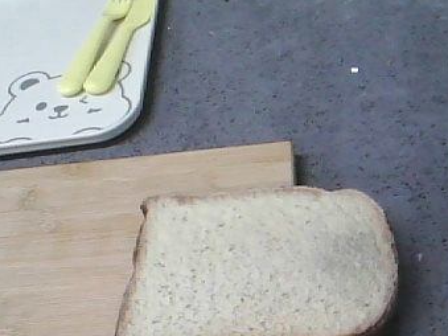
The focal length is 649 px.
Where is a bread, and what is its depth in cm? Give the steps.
Position in the image: (257, 279)
Edges: (126, 287), (398, 273)
Apparent span = sqrt((398 - 126)^2 + (287 - 273)^2) = 272 px
True span ≈ 13.6 cm
Depth = focal length * true span / apparent span = 649 * 13.6 / 272 = 32.4 cm
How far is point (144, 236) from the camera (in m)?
0.357
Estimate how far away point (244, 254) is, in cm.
33.5
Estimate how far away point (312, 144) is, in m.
0.433
